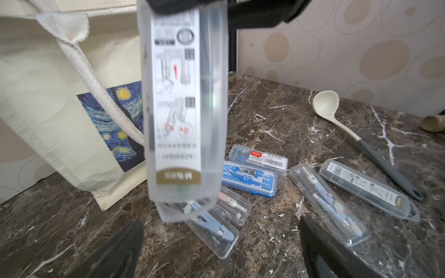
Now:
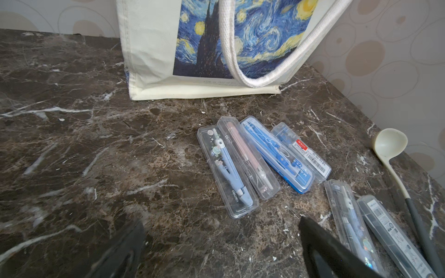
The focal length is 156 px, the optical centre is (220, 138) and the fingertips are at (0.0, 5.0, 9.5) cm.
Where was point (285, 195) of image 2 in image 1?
[261, 207]
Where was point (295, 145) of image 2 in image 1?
[251, 157]
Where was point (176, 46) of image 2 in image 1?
[113, 155]
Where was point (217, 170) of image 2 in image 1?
[196, 225]
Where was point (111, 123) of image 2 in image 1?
[94, 243]
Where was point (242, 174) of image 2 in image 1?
[217, 214]
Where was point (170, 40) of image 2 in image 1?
[106, 155]
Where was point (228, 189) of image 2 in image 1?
[210, 236]
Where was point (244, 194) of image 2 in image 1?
[224, 233]
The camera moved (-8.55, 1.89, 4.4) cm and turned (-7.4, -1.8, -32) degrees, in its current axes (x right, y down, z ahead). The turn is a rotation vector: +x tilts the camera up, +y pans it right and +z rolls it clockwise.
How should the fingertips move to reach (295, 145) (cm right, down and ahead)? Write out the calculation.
Match in image 1: (251, 157)
Lens distortion: small
Without the rotation = (251, 157) rotated by (7.4, 1.8, 32) degrees = (246, 153)
Shift in x = 246 - 295 = -49 px
Pixels from centre = 246 - 220 = 26 px
Depth = (focal length × move right - pixels from centre × move ahead) / shift = (156 × (-8.55) - 26 × 4.4) / (-49) = (-1333.8 - 114.4) / (-49) = -1448.2 / (-49) = 29.6 cm
Right of the camera = (x - centre x) × depth / focal length = (295 - 220) × 29.6 / 156 = 14.2 cm
Down from the camera = (y - centre y) × depth / focal length = (145 - 138) × 29.6 / 156 = 1.3 cm
From the fingertips = (right, down, depth) - fingertips = (14.2, 1.3, 29.6) - (0.0, 5.0, 9.5) = (14.2, -3.7, 20.1) cm
Between the fingers? no
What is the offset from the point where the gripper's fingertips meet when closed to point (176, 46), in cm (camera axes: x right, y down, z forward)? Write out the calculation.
Match in image 1: (113, 155)
Lens distortion: small
Without the rotation = (113, 155) rotated by (7.4, 1.8, 32) degrees = (131, 78)
Shift in x = 131 - 176 = -45 px
Pixels from centre = 131 - 220 = -89 px
Depth = (focal length × move right - pixels from centre × move ahead) / shift = (156 × (-8.55) - (-89) × 4.4) / (-45) = (-1333.8 - (-391.6)) / (-45) = -942.2 / (-45) = 20.9 cm
Right of the camera ≈ -5.9 cm
Down from the camera ≈ -11.6 cm
From the fingertips = (right, down, depth) - fingertips = (-5.9, -11.6, 20.9) - (0.0, 5.0, 9.5) = (-5.9, -16.6, 11.4) cm
Between the fingers? no
